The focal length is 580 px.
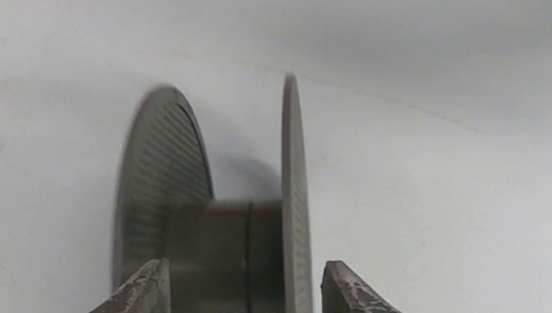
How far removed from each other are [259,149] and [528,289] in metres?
0.201

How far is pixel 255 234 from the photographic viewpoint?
0.269 metres

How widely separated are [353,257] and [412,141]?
0.295 ft

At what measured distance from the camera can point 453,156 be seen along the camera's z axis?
40.0cm

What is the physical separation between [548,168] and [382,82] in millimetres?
125

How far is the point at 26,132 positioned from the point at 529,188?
1.194 ft

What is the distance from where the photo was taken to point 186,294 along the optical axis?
264mm

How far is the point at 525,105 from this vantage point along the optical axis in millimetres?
404

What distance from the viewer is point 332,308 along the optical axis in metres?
0.129

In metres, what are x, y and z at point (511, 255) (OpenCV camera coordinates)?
(0.153, 0.066, 0.380)

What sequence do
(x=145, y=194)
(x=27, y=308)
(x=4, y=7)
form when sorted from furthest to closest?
(x=4, y=7), (x=27, y=308), (x=145, y=194)

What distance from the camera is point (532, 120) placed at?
0.401 meters

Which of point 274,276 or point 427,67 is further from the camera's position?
point 427,67

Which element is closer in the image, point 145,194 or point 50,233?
point 145,194

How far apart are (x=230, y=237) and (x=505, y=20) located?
27.1 cm

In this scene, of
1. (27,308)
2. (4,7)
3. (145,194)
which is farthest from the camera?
(4,7)

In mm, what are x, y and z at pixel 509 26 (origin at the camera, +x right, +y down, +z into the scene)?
(163, -91, 418)

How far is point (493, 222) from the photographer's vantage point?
0.387 metres

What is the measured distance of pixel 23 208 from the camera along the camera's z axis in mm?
420

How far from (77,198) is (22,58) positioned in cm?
12.4

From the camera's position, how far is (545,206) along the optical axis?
386mm

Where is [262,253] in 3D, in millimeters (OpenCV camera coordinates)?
(-7, 45, 266)
